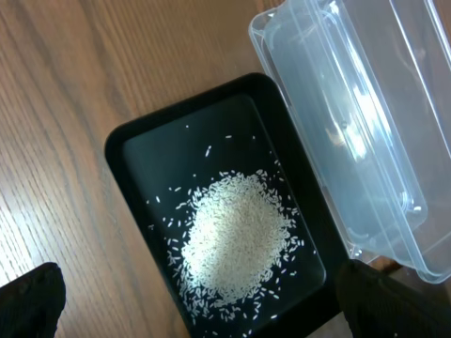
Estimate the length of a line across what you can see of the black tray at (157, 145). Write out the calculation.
Actual size ≈ 18.9 cm
Edges: (153, 255), (317, 187)
Size in the image = sqrt((317 - 153)^2 + (255 - 187)^2) = 178 px
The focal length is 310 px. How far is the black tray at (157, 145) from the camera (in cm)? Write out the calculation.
Depth = focal length * actual size / size in the image = 310 * 18.9 / 178 = 32.9 cm
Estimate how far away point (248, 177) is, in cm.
33.8
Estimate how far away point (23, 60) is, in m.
0.28
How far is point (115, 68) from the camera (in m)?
0.30
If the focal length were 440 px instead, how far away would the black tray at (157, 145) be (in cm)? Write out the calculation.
Depth = focal length * actual size / size in the image = 440 * 18.9 / 178 = 46.7 cm
